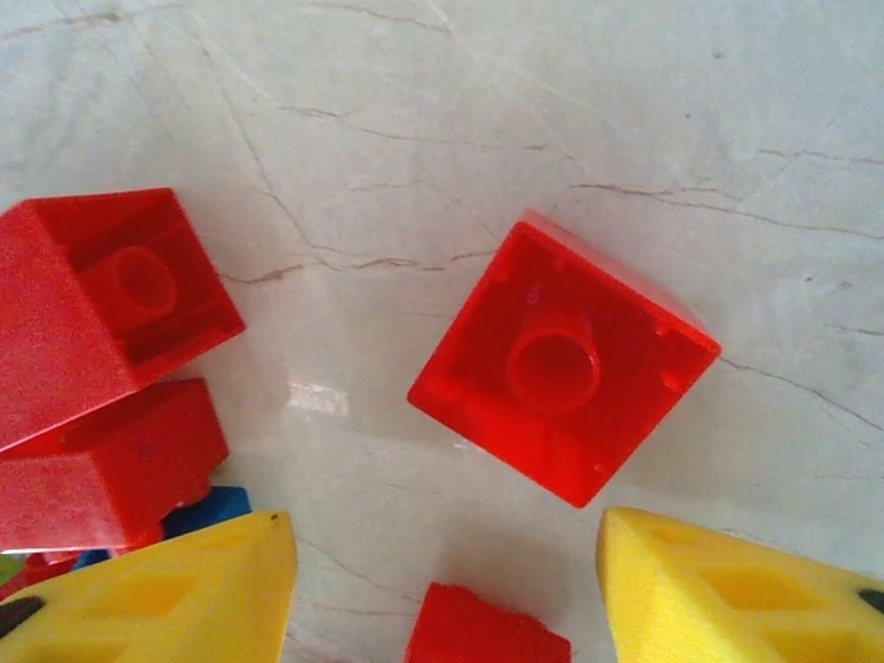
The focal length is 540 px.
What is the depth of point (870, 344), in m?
0.087
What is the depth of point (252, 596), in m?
0.076
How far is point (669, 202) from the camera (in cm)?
8.7
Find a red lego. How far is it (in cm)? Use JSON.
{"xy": [115, 297], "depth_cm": 8.7}
